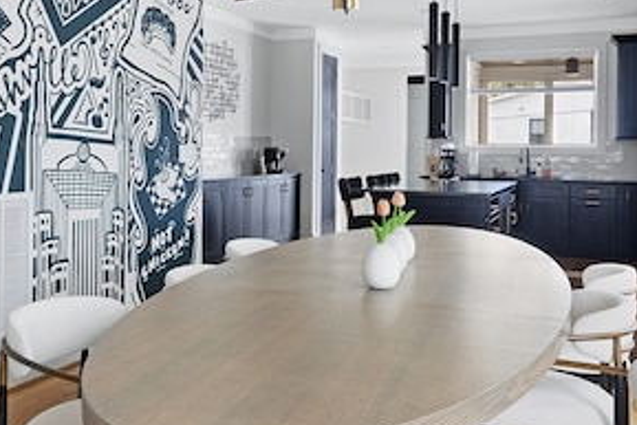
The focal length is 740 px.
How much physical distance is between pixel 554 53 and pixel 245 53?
3.54 metres

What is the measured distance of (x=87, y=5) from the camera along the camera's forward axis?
151 inches

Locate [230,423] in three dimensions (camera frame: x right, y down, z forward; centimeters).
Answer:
(-12, 28, 102)

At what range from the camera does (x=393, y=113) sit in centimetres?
1162

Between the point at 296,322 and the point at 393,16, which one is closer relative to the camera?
the point at 296,322

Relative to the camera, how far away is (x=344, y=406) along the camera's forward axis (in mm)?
1111

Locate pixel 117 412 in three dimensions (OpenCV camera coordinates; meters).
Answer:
(-0.29, 0.28, 1.06)

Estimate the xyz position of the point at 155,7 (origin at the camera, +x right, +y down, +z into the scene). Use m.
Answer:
(-1.03, -1.29, 4.50)

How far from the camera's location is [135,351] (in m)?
1.37

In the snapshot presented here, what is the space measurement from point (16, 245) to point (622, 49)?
667 centimetres

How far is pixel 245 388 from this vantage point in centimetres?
117

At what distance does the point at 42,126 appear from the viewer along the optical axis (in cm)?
358

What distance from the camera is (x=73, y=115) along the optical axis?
12.5 ft

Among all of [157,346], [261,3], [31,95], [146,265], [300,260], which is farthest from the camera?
[261,3]

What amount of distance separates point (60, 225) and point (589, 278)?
2.51 metres

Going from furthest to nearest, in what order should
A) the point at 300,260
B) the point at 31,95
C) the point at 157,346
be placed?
the point at 31,95 > the point at 300,260 > the point at 157,346

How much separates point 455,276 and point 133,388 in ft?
4.29

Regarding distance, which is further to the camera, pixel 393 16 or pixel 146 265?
pixel 393 16

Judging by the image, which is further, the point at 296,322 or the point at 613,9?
the point at 613,9

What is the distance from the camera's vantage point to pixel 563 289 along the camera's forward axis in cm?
210

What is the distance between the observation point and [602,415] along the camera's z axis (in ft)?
6.46

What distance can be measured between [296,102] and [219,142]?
147cm

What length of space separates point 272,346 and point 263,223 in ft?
21.8
